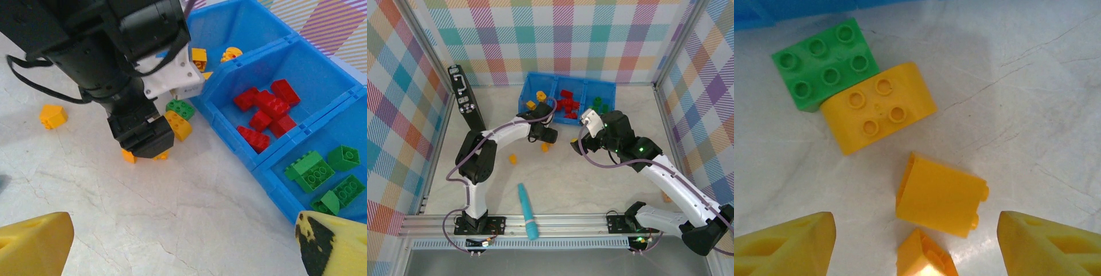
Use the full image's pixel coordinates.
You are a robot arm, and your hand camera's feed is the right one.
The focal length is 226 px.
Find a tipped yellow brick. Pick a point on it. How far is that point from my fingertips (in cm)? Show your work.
Where the fingertips would meet: at (916, 223), depth: about 9.3 cm
Tipped yellow brick: at (940, 198), depth: about 11.1 cm
Ahead = object depth - fingertip depth = 11.1 - 9.3 = 1.8 cm
Right of the fingertips: about 1.2 cm
Down from the fingertips: about -0.6 cm
Straight-line distance = sqrt(ahead^2 + right^2 + down^2) = sqrt(1.8^2 + 1.2^2 + (-0.6)^2) = 2.2 cm
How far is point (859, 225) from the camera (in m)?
0.141
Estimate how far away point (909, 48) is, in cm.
13.8
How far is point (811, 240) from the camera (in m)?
0.073
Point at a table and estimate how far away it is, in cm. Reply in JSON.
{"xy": [1032, 86], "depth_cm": 14.5}
